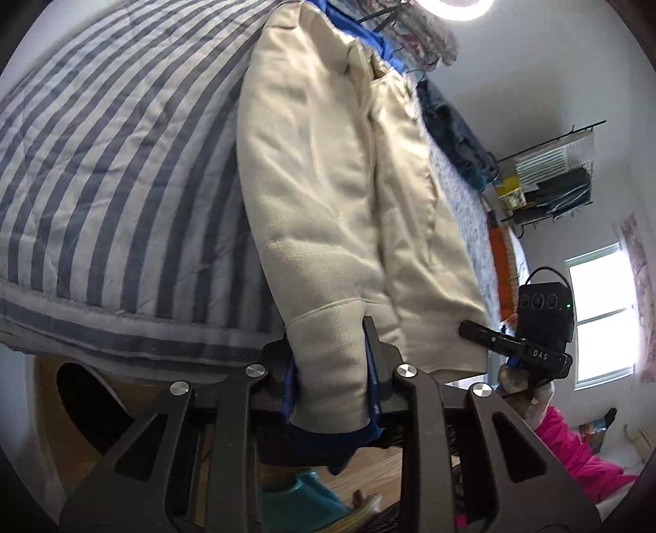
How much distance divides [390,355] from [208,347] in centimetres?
10.3

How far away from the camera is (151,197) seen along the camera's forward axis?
12.3cm

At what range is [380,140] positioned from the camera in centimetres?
27.9

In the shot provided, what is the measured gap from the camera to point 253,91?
0.469ft

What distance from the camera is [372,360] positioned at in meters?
0.089

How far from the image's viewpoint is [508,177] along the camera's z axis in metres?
1.949

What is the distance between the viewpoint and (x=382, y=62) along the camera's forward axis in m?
0.336

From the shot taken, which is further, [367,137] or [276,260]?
[367,137]

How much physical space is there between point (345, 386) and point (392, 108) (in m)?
0.399

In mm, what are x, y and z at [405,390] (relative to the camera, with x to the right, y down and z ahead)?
(25, 43, 71)

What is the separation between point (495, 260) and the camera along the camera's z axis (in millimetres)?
1674

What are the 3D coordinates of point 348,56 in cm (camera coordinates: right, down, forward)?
(2.9, -30.2, 28.8)

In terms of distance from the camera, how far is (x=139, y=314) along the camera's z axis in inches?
4.18

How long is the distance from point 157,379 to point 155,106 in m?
0.185

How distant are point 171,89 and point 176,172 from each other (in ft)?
0.271

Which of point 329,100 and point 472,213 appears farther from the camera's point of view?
point 472,213

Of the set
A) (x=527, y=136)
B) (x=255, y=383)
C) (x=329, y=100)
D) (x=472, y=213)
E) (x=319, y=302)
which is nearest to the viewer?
(x=255, y=383)
